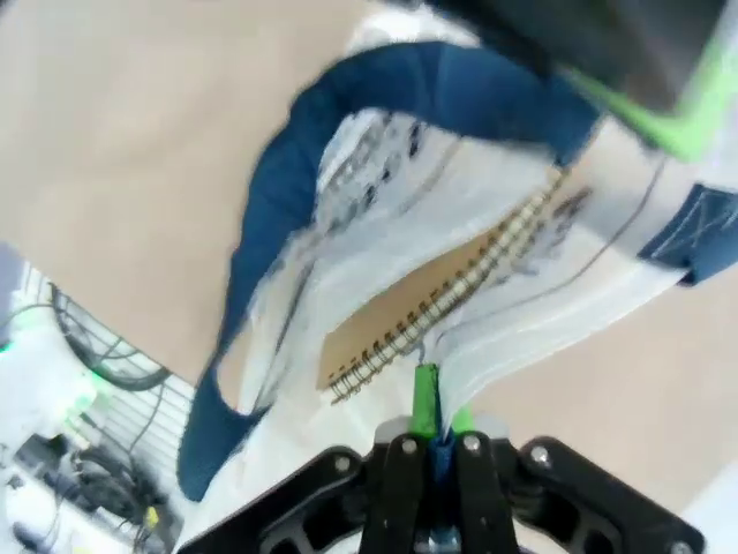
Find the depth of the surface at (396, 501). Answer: 8.0 cm from the camera.
